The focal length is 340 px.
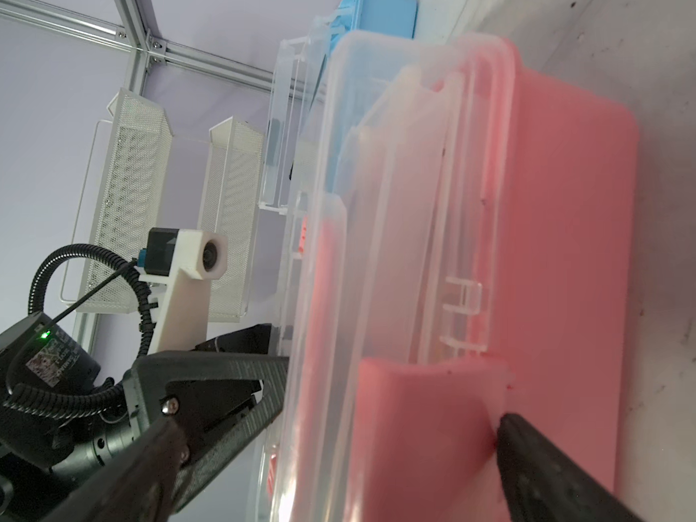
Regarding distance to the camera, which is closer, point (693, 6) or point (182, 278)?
point (693, 6)

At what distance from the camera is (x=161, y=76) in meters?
0.654

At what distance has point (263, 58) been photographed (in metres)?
0.670

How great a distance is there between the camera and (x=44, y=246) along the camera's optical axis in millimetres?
589

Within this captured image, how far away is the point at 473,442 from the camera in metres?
0.092

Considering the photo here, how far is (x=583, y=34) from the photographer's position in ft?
0.587

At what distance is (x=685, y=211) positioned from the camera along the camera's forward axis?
5.25 inches

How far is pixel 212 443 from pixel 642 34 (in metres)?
0.275

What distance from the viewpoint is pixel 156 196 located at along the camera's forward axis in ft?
1.938

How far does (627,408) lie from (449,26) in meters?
0.305

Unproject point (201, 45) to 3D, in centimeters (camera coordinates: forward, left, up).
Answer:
(65.6, 30.1, 41.1)

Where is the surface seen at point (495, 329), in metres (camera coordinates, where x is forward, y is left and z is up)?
(0.112, -0.048, -0.020)

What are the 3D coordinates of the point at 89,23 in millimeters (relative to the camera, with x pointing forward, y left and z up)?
(602, 495, 425)

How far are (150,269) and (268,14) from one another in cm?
52.4

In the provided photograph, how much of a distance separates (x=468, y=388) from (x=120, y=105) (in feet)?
2.114

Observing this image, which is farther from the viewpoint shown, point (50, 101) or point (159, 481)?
point (50, 101)

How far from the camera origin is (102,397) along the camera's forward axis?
8.54 inches

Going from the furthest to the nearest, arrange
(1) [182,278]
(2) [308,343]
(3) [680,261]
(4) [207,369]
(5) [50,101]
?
(5) [50,101], (1) [182,278], (4) [207,369], (3) [680,261], (2) [308,343]

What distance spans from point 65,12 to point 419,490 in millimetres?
896

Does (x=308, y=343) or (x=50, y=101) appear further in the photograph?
(x=50, y=101)

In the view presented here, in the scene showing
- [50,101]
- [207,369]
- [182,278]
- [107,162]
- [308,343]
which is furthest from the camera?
[50,101]

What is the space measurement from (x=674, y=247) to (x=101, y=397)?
12.28 inches

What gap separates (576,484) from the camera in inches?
2.81
